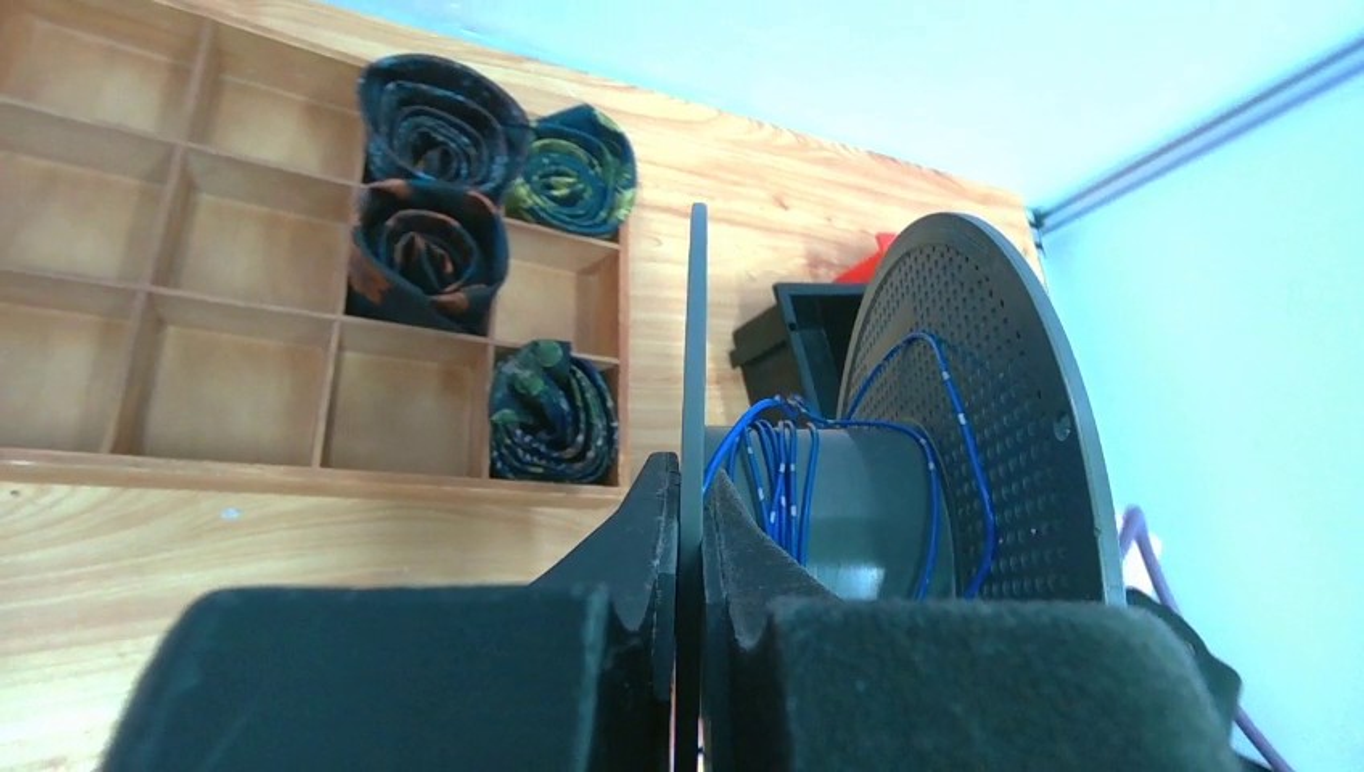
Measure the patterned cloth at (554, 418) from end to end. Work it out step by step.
Actual size ≈ 8.1 cm
Edge pixels: (554, 341), (554, 480)
Apparent size = 480 − 341 = 139 px
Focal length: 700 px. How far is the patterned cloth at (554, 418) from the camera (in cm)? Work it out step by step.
Distance from the camera = focal length × actual size / apparent size = 700 × 8.1 / 139 = 40.8 cm
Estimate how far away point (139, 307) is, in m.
0.328
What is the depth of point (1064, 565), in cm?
11.2
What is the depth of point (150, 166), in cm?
37.1
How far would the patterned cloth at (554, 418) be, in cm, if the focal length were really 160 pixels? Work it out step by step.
Distance from the camera = focal length × actual size / apparent size = 160 × 8.1 / 139 = 9.3 cm
